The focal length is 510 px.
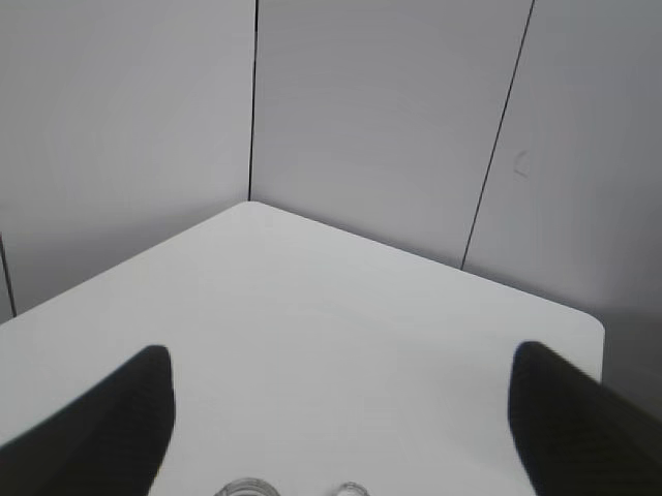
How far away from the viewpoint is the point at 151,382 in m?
0.10

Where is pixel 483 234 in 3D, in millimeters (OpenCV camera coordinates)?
(223, 5, 744)

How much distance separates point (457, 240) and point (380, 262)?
12.5 centimetres

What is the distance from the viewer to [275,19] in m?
0.76

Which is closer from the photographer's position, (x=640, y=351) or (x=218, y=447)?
(x=218, y=447)

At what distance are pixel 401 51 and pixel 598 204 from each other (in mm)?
326

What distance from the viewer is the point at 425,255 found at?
80.0 centimetres

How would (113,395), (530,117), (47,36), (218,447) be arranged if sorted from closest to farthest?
1. (113,395)
2. (218,447)
3. (47,36)
4. (530,117)

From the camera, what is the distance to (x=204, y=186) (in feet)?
2.65

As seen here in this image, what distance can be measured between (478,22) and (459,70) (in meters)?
0.06

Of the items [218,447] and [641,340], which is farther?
[641,340]

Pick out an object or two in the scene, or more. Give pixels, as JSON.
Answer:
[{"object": "cap", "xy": [352, 488]}]

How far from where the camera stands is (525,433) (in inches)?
3.99

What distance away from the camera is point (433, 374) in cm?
54.8

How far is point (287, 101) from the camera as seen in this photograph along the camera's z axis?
0.80m

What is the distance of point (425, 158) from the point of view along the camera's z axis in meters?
0.74

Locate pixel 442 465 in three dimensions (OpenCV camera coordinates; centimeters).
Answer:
(9.7, 20.5, 44.7)

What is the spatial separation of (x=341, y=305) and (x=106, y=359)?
27.3 cm
